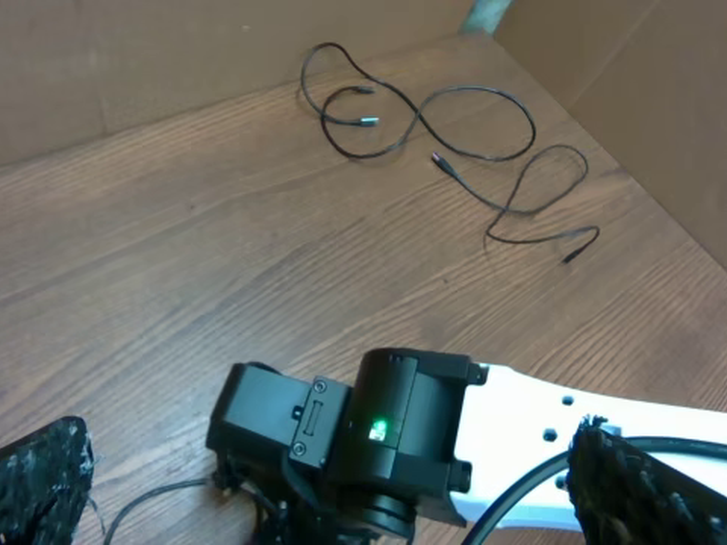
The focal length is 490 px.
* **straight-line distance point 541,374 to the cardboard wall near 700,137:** 18.8 inches
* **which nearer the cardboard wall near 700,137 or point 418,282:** point 418,282
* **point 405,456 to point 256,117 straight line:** 23.4 inches
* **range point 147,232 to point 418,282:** 13.4 inches
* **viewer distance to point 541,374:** 25.0 inches
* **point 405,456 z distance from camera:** 8.7 inches
